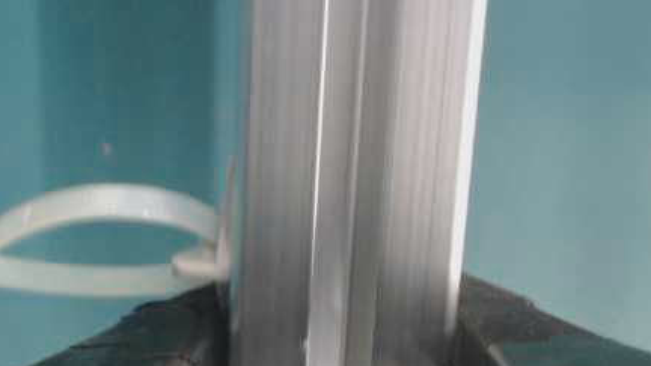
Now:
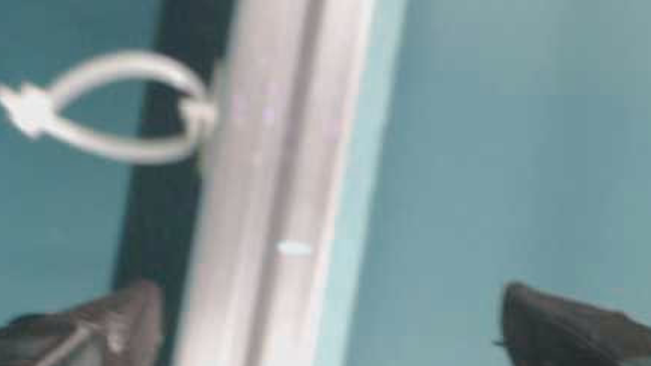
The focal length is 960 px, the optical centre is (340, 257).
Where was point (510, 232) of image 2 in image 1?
[581, 141]
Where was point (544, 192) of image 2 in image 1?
[614, 101]
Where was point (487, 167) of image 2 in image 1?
[557, 82]
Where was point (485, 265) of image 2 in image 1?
[558, 173]
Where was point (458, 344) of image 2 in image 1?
[535, 243]
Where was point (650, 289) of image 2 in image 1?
out of view
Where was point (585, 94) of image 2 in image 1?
out of view
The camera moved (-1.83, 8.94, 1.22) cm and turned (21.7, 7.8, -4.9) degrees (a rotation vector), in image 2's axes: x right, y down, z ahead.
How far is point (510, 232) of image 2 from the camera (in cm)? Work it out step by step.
In image 1: (581, 141)
Lens distortion: small
Without the rotation = (581, 141) rotated by (-21.7, -7.8, 4.9) degrees = (443, 525)
Parallax in y = 525 − 232 = 293 px
Pixels from centre = 525 − 257 = 268 px
Depth = (focal length × move down − pixels from centre × move ahead) / parallax = (960 × 8.94 − 268 × 1.22) / 293 = (8582.4 − 326.96) / 293 = 8255.44 / 293 = 28.2 cm
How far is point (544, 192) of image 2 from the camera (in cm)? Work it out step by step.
In image 1: (614, 101)
Lens distortion: small
Without the rotation = (614, 101) rotated by (-21.7, -7.8, 4.9) degrees = (475, 487)
Parallax in y = 487 − 192 = 295 px
Pixels from centre = 487 − 257 = 230 px
Depth = (focal length × move down − pixels from centre × move ahead) / parallax = (960 × 8.94 − 230 × 1.22) / 295 = (8582.4 − 280.6) / 295 = 8301.8 / 295 = 28.1 cm
